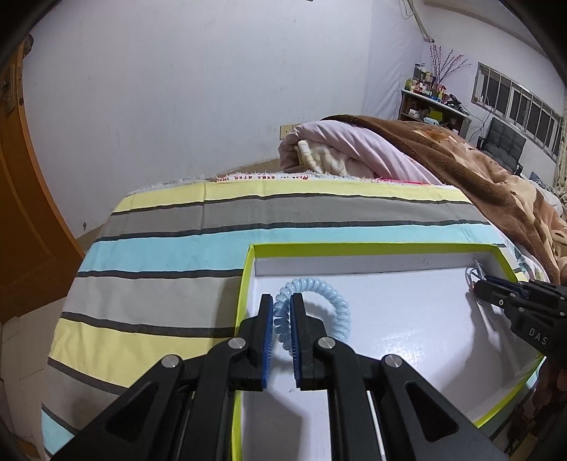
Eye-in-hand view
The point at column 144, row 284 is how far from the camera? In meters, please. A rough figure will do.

0.16

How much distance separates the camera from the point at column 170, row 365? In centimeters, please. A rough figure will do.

6

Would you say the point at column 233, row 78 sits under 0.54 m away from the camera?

no

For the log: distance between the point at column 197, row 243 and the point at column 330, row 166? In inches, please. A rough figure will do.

16

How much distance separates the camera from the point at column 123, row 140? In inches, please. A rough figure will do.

28

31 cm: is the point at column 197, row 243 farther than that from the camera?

no

